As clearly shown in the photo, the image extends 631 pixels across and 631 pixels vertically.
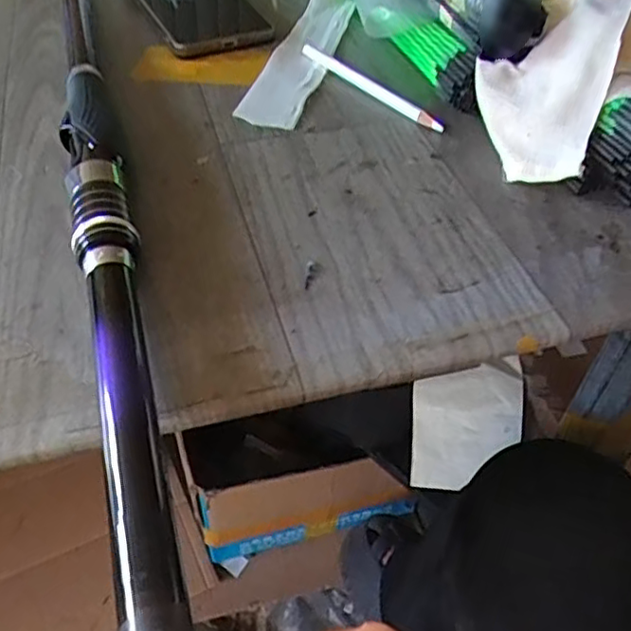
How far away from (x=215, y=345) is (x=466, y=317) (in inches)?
4.29

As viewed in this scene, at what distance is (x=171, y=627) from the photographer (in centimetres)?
17.0

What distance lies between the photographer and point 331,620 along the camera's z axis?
0.89m

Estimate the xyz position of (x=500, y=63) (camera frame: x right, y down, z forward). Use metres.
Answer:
(0.105, -0.142, 0.360)

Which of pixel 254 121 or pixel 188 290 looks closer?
pixel 188 290

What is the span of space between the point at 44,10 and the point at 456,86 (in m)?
0.33

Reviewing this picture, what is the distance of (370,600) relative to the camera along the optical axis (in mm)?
760

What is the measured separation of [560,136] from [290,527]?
2.109 feet

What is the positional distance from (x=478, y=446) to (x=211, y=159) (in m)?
0.47

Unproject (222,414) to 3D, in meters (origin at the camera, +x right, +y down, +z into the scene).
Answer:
(-0.036, 0.038, 0.247)

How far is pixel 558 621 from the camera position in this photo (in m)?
0.40

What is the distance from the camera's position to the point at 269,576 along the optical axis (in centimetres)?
85.1

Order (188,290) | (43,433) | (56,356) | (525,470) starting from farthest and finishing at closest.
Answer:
(525,470), (188,290), (56,356), (43,433)

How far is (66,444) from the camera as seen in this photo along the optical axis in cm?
23.5

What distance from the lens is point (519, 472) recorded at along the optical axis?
42.7cm

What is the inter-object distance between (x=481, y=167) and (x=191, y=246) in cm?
16.8

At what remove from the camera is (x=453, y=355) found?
265mm

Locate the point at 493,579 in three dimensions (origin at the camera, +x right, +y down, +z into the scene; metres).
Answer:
(0.117, 0.173, 0.418)

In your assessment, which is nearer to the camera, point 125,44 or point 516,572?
point 516,572

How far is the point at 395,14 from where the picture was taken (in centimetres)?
43.1

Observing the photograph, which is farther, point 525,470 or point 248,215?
point 525,470

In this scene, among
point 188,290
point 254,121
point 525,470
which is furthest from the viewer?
point 525,470

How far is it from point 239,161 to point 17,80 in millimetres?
175
